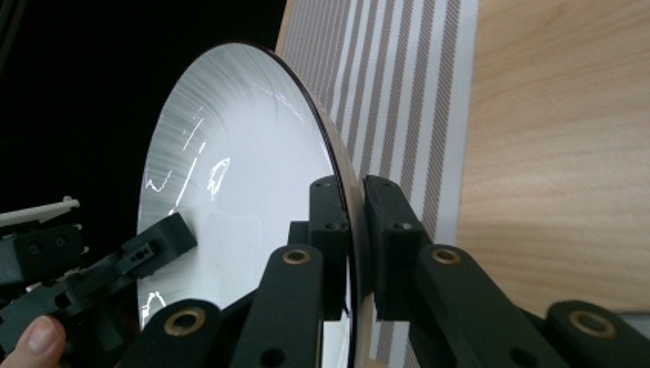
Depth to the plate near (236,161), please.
approximately 172 millimeters
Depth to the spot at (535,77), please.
approximately 182 millimeters
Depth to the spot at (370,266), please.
approximately 84 millimeters
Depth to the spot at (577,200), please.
approximately 153 millimeters
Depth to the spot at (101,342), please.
approximately 188 millimeters
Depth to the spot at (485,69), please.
approximately 209 millimeters
